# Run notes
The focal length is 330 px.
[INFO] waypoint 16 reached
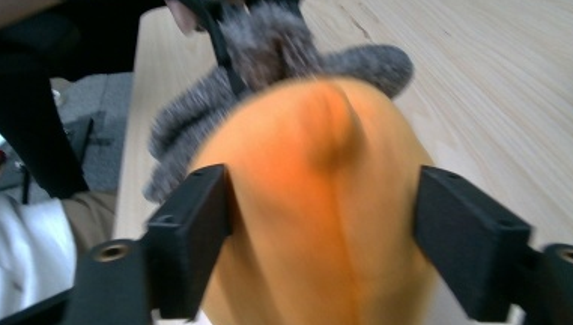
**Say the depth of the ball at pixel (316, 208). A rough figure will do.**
0.09 meters.

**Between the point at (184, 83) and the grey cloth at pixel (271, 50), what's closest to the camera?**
The grey cloth at pixel (271, 50).

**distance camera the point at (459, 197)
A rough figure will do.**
0.08 meters.

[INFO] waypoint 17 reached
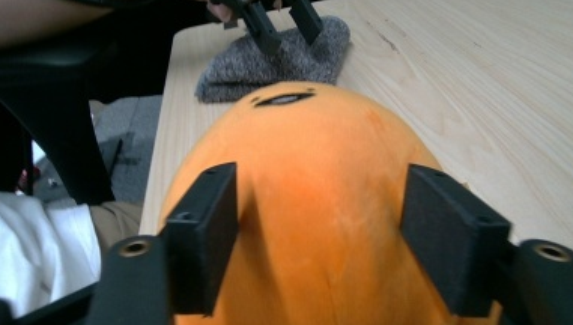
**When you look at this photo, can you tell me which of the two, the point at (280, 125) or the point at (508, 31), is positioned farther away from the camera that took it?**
The point at (508, 31).

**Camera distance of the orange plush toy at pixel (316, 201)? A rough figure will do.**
0.09 meters.

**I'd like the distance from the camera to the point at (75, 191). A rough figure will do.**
0.50 meters.

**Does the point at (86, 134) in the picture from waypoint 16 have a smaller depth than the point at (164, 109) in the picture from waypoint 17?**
No.

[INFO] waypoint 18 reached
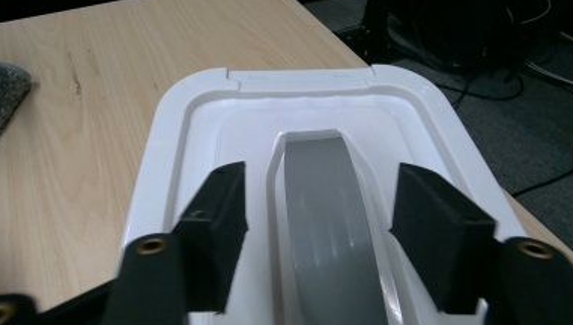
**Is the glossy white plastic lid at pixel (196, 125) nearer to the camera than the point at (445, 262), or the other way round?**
The point at (445, 262).

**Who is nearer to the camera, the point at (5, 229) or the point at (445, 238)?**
The point at (445, 238).

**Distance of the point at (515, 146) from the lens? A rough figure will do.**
1.29 meters.

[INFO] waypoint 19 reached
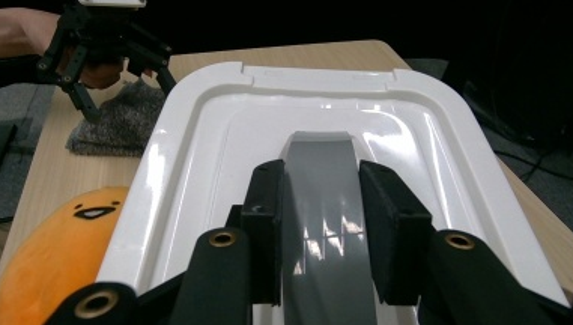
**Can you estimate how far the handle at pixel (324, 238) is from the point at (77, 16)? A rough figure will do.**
0.38 meters.

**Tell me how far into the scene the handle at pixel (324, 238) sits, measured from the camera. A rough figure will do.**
0.08 meters.

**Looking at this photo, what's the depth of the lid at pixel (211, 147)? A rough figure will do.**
0.16 meters.

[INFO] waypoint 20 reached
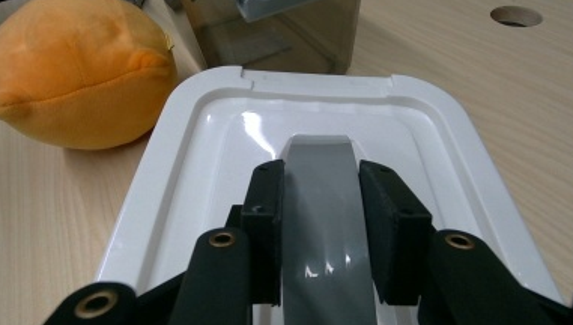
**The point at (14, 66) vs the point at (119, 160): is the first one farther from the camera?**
No.

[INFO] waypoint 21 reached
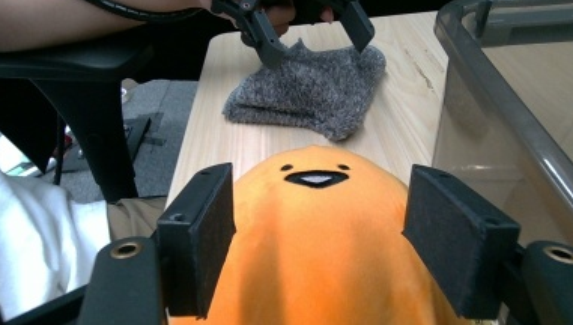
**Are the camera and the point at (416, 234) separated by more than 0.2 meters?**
No.

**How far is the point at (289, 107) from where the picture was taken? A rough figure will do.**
0.31 meters.

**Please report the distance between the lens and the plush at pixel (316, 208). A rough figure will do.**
0.12 meters.

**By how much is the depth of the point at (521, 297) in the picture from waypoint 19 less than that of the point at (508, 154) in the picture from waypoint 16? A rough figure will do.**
0.19 meters.

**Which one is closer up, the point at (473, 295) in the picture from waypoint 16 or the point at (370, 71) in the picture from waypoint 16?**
The point at (473, 295) in the picture from waypoint 16.

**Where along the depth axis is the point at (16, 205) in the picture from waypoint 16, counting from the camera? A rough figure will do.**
0.36 meters.

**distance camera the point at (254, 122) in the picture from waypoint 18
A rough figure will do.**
0.18 meters.

